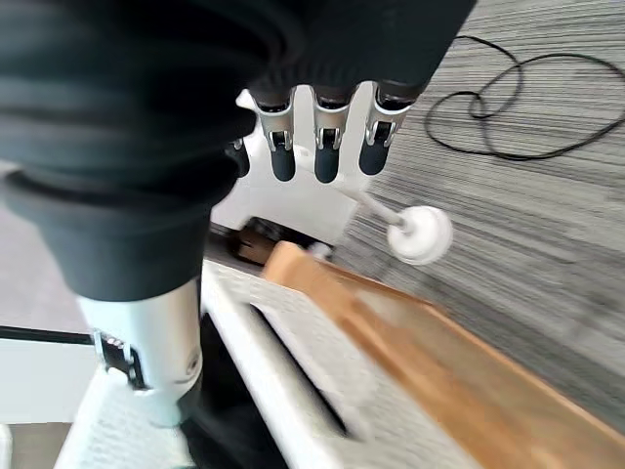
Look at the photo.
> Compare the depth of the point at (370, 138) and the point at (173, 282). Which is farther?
the point at (370, 138)
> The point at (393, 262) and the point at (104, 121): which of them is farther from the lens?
the point at (393, 262)
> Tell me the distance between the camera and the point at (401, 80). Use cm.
8.9 centimetres
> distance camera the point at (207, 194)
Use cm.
5.7 centimetres
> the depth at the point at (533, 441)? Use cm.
18.4 centimetres
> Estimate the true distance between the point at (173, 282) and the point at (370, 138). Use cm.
13.0 centimetres
